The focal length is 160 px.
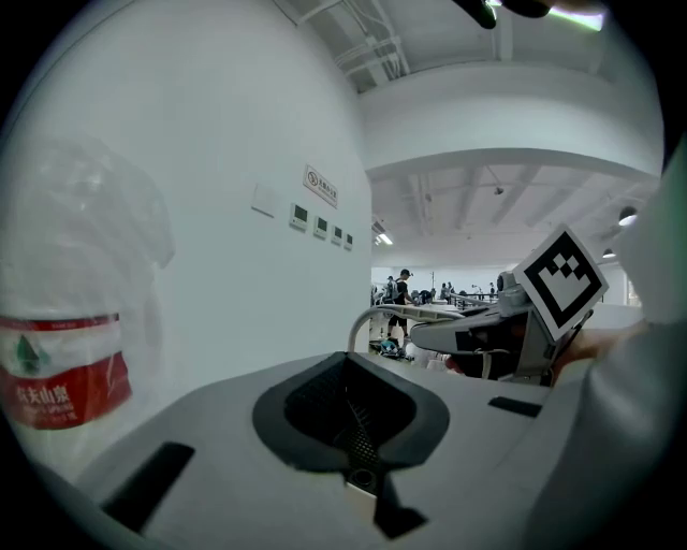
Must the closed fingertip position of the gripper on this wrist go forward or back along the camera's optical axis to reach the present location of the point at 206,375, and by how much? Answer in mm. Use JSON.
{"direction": "forward", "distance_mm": 185}

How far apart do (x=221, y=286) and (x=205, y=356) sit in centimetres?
18.2

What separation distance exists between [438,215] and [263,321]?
4.744m

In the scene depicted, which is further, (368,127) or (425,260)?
(425,260)

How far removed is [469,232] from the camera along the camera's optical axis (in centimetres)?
420.7

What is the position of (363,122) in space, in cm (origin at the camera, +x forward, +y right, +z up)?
(124.4, 21.2, 147.8)

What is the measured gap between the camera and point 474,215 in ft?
11.225

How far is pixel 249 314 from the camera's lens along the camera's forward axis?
16.72 inches

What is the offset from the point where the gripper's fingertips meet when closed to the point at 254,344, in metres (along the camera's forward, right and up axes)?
(0.320, -0.268, -0.159)

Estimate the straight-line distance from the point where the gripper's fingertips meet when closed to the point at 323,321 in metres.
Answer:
0.644

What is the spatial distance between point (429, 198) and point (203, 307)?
4090mm

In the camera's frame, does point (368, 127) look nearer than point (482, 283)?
Yes

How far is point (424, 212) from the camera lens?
12.571 ft

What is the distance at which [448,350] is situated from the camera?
0.432 feet

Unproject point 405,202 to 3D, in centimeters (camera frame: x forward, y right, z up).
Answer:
(354.5, 151.4, 169.9)

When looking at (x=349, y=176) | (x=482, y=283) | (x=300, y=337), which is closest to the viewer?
(x=300, y=337)

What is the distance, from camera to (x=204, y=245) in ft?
1.055

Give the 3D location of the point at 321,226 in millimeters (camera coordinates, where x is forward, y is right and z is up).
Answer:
(718, -92, 216)

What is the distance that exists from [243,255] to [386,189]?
137.33 inches

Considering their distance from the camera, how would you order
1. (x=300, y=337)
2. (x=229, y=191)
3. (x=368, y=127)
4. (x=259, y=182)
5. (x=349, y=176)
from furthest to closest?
1. (x=368, y=127)
2. (x=349, y=176)
3. (x=300, y=337)
4. (x=259, y=182)
5. (x=229, y=191)

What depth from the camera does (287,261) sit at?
1.821 feet

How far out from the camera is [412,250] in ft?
16.757

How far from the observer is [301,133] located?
0.583 meters

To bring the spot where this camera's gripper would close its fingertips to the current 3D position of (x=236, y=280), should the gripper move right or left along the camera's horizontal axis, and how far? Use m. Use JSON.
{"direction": "left", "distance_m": 0.293}

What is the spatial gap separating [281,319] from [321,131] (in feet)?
3.109

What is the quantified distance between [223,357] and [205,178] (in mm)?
464

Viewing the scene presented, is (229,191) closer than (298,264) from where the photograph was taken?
Yes
